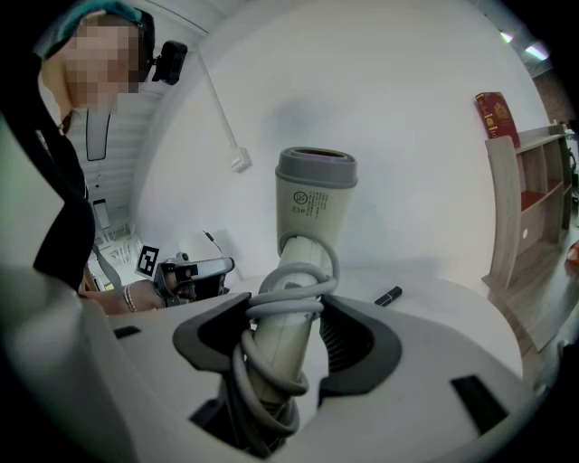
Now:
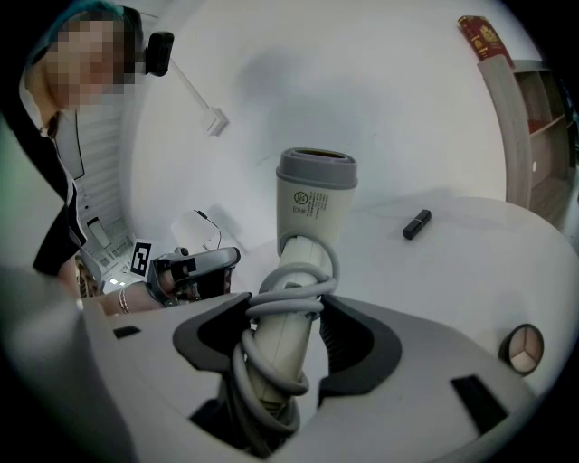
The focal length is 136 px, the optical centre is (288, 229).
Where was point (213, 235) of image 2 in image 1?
[216, 255]
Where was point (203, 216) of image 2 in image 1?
[210, 238]
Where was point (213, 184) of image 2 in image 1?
[225, 213]
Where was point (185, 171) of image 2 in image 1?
[203, 192]
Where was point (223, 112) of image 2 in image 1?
[248, 153]
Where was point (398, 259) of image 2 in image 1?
hidden
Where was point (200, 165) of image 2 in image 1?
[218, 192]
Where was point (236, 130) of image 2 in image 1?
[257, 174]
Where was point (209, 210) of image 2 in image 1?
[216, 233]
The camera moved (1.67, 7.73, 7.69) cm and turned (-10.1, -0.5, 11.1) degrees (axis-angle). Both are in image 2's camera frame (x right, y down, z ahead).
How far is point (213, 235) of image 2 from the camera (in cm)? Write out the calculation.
Same point in image 1: (216, 255)
Lens distortion: too large to triangulate
Depth ≈ 60.1 cm
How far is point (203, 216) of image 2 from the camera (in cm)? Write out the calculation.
Same point in image 1: (210, 238)
Lens distortion: too large to triangulate
Depth ≈ 63.6 cm
